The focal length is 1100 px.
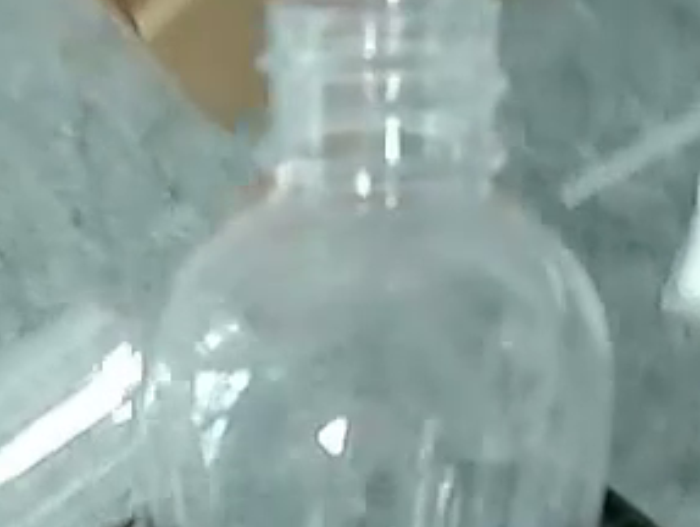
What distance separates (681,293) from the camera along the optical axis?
24.0cm

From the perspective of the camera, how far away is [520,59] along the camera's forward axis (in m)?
0.261

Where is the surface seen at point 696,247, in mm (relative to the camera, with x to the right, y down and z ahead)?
(73, -3, 241)

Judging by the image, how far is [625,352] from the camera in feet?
0.785

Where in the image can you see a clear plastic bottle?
[376, 430]

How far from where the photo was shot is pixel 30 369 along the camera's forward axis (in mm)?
287

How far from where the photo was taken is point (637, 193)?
0.812 feet

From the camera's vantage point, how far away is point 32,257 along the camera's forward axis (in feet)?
0.981

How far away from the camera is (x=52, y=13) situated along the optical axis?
329 millimetres

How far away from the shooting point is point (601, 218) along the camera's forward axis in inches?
9.75
